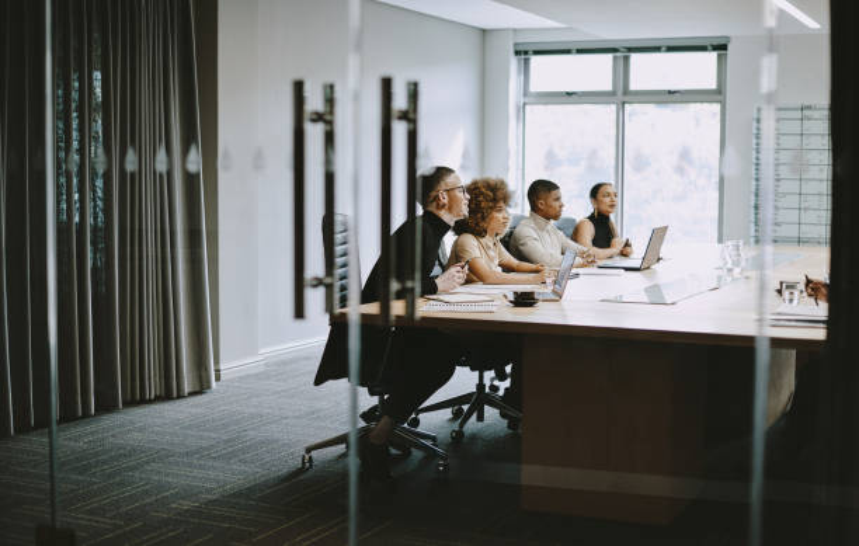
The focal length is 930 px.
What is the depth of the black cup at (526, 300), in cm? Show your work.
Opposite edges: (510, 301), (538, 301)
Real span: about 11.5 cm
Span in the image = 538 - 510 = 28 px
Depth = focal length * real span / span in the image = 930 * 11.5 / 28 = 382.0 cm
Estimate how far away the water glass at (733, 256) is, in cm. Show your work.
Opposite edges: (732, 239), (732, 277)
Real span: about 12.7 cm
Span in the image = 277 - 239 = 38 px
Depth = focal length * real span / span in the image = 930 * 12.7 / 38 = 310.8 cm
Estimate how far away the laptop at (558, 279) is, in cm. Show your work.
Opposite edges: (575, 251), (542, 301)
Real span: about 26.4 cm
Span in the image = sqrt((575 - 542)^2 + (301 - 251)^2) = 60 px
Depth = focal length * real span / span in the image = 930 * 26.4 / 60 = 409.2 cm
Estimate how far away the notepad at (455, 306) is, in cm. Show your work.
Opposite edges: (422, 306), (496, 307)
Real span: about 29.6 cm
Span in the image = sqrt((496 - 422)^2 + (307 - 306)^2) = 74 px
Depth = focal length * real span / span in the image = 930 * 29.6 / 74 = 372.0 cm
